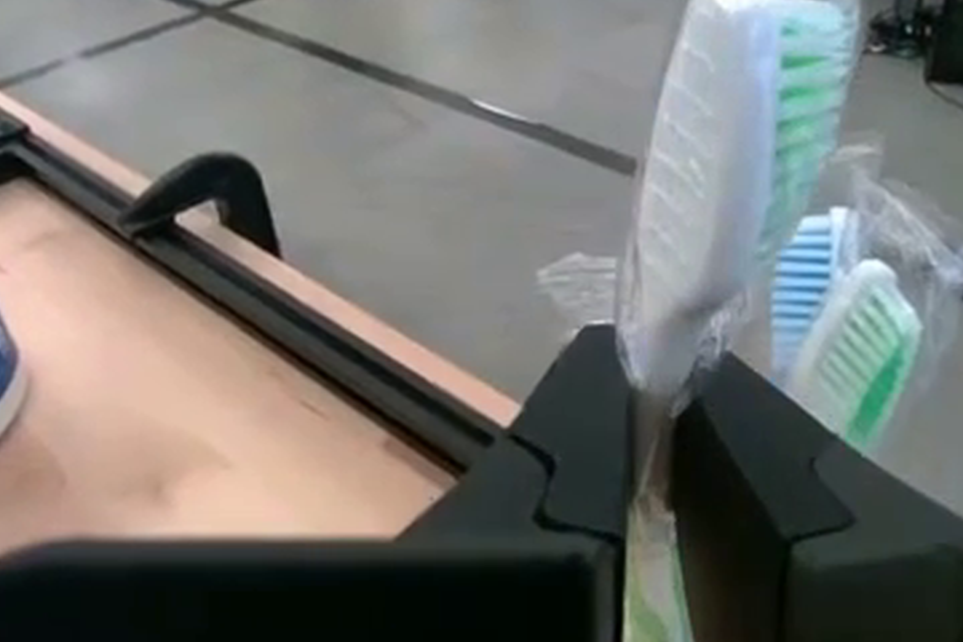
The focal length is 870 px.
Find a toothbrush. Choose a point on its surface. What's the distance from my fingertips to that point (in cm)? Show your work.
Where the fingertips would meet: pixel (646, 361), depth ≈ 10.9 cm
Toothbrush: pixel (857, 359), depth ≈ 13.8 cm
Ahead = object depth - fingertip depth = 13.8 - 10.9 = 2.9 cm
Right of the fingertips ≈ 3.7 cm
Down from the fingertips ≈ 0.5 cm
Straight-line distance = √(ahead² + right² + down²) = √(2.9² + 3.7² + 0.5²) = 4.7 cm
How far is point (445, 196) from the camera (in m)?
2.05
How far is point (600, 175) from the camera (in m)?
2.12
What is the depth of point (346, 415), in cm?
37.0
